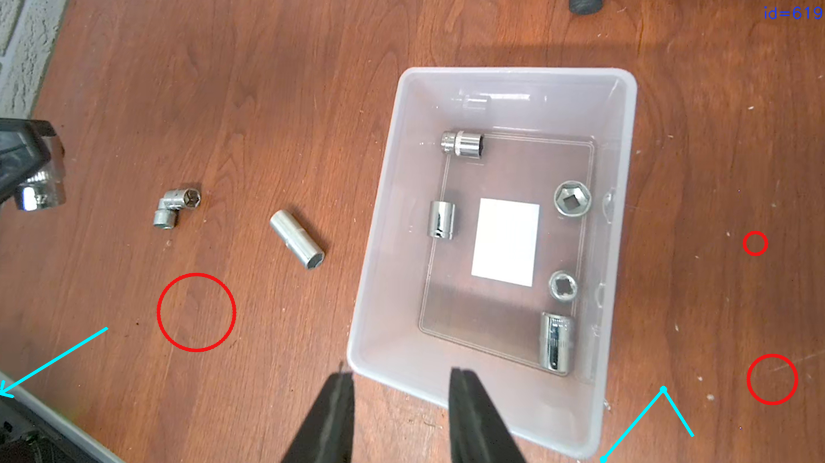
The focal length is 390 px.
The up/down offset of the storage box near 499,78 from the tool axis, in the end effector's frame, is 4.4 centimeters up.
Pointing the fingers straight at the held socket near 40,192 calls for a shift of 14.6 centimeters to the left and 1.5 centimeters up.
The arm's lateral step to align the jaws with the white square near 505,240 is 5.9 centimeters to the right.
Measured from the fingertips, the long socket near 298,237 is 20.1 centimeters away.
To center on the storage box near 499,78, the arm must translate right.
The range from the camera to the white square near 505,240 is 23.4 centimeters.
